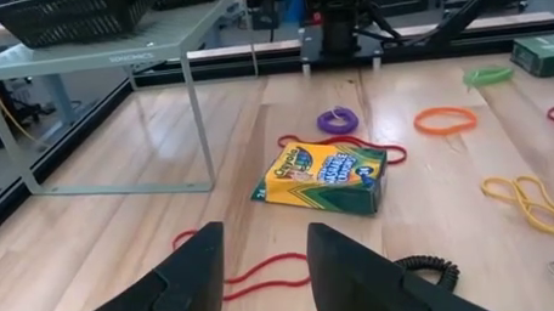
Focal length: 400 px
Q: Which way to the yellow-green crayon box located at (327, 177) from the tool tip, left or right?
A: right
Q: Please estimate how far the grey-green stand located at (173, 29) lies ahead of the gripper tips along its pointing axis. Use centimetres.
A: 30
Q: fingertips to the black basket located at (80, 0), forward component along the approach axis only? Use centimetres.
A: 28
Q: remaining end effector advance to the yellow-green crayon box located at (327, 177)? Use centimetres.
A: 23
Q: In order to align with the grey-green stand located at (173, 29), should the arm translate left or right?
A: left
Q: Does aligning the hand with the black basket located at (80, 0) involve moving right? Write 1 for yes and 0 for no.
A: 0
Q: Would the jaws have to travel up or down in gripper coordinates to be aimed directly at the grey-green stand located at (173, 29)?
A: up
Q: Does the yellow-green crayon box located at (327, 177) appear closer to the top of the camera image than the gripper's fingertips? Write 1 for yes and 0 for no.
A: 1
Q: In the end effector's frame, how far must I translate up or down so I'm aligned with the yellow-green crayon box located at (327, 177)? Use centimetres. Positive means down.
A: 7
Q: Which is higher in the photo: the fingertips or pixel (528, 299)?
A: the fingertips
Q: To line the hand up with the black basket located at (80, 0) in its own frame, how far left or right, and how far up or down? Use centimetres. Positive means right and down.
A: [-14, -8]
